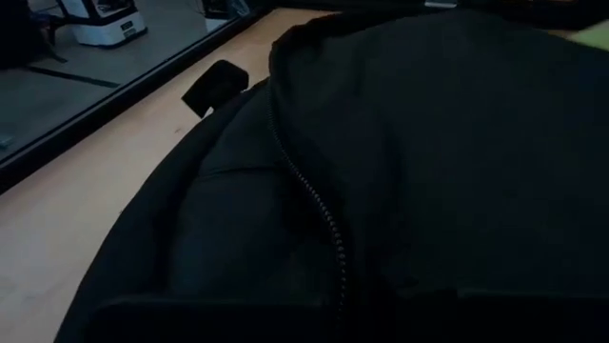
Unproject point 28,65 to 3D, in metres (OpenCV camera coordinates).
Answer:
(-2.609, -1.022, 2.855)

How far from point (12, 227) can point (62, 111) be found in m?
2.582

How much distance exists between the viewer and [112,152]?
312 mm

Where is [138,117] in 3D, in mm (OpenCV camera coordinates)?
(-197, -66, 357)

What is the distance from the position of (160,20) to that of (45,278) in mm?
4209

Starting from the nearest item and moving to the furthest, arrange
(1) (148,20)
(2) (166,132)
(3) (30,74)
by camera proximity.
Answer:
(2) (166,132), (3) (30,74), (1) (148,20)

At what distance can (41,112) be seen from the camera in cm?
224.2

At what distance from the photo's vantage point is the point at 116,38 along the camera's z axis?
308.0 centimetres

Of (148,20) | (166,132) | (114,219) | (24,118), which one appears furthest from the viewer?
(148,20)

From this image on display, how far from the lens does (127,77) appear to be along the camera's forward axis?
2.604 metres

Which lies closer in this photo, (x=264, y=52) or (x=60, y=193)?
(x=60, y=193)

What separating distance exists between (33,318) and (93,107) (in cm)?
23.4

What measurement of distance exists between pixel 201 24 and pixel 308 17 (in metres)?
3.410

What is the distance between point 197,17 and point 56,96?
6.110 feet

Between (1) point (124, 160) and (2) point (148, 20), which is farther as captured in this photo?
(2) point (148, 20)

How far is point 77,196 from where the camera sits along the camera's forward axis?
0.887 feet

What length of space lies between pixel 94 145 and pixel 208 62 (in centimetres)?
20.7

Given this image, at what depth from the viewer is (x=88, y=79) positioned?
2601 mm

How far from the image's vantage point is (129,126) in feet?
1.132

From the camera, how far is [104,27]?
9.652ft

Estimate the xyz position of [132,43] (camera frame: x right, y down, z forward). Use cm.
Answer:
(-179.7, -135.3, 314.9)

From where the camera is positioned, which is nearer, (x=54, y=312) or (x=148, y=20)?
(x=54, y=312)

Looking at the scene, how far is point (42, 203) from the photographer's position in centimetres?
26.6
